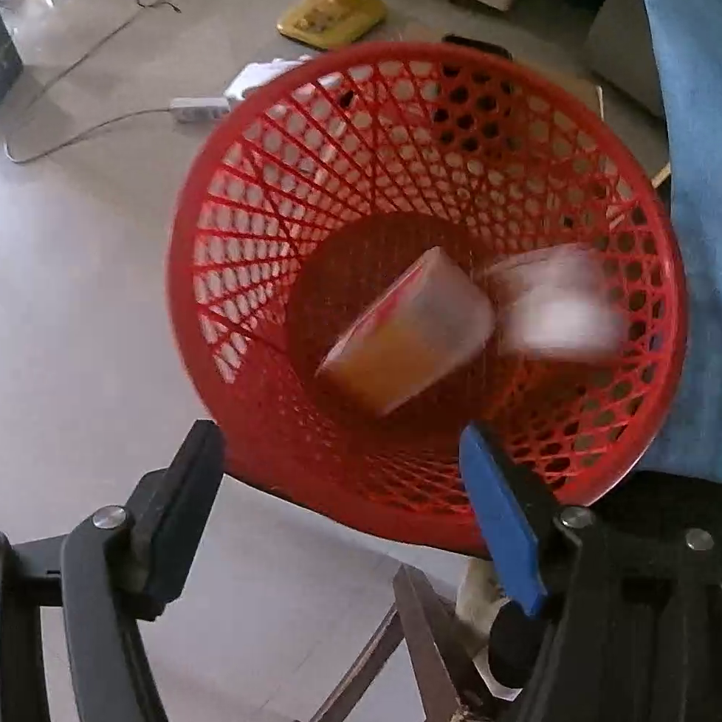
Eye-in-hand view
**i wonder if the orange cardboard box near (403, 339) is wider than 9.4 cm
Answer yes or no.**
No.

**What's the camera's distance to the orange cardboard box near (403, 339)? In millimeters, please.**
Approximately 208 mm.

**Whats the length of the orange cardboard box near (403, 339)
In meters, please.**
Around 0.086 m, longest side.

